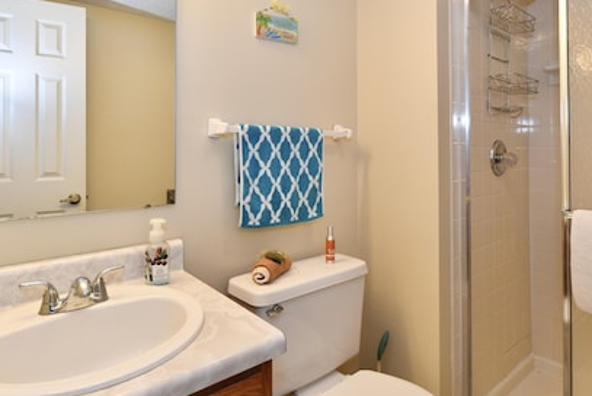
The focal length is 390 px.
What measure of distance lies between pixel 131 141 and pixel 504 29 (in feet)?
5.90

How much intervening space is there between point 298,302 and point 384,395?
0.40 m

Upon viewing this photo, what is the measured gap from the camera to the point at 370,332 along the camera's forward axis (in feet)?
6.01

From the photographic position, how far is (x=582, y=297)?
128 cm

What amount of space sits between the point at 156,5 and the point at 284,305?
1028 mm

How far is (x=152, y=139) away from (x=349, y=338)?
0.99 m

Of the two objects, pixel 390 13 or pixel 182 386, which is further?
pixel 390 13

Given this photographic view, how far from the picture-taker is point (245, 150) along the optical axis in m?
1.31

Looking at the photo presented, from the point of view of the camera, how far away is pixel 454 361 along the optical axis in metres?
1.67

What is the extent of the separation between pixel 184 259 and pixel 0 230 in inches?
19.6

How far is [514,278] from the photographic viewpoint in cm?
207

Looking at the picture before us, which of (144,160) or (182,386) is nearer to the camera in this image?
(182,386)

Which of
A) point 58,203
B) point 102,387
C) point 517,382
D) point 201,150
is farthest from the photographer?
point 517,382

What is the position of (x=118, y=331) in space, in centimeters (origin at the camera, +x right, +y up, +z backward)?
(-44, -32, -100)

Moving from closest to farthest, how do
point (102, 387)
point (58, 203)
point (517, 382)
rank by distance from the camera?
point (102, 387) < point (58, 203) < point (517, 382)

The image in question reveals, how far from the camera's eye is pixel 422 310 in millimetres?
1612

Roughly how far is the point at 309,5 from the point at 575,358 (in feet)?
5.60

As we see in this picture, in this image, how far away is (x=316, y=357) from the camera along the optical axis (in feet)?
4.54

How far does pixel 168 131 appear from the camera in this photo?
48.0 inches

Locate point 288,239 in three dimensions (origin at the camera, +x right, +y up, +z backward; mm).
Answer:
(-28, -155, -1559)

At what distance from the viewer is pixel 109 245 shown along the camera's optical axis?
1158 mm

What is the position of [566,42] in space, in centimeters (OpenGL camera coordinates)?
(98, 57, -133)

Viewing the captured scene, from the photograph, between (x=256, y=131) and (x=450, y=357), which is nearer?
(x=256, y=131)
